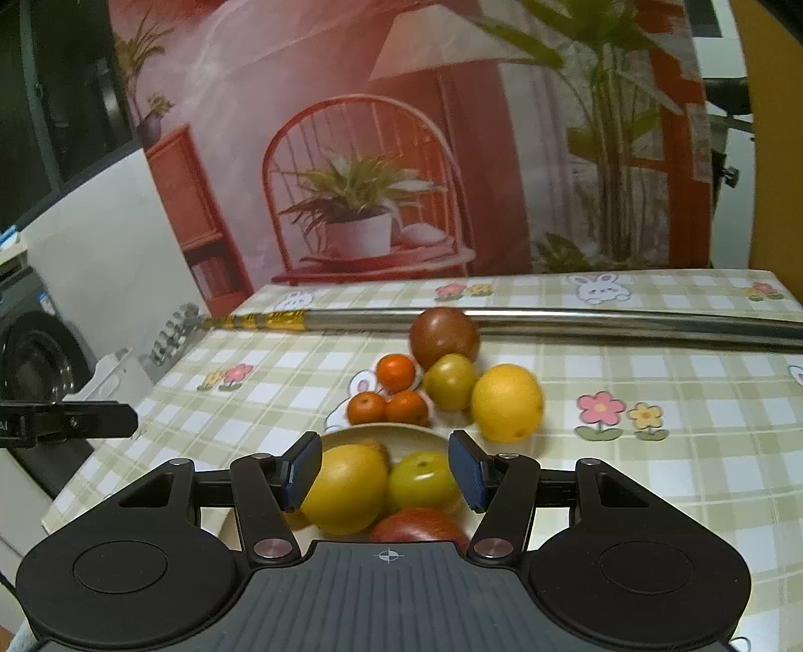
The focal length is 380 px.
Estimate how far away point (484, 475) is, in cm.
9.6
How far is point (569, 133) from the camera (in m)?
0.495
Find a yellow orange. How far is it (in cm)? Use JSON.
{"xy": [507, 402], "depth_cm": 24.4}
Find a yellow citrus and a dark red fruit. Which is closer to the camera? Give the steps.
Yellow citrus: at (347, 489), depth: about 21.2 cm
Dark red fruit: at (443, 337), depth: about 32.1 cm
Comparison: 21.2 < 32.1
Answer: yellow citrus
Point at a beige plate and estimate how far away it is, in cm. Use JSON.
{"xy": [402, 435], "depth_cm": 27.1}
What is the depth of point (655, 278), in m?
0.393
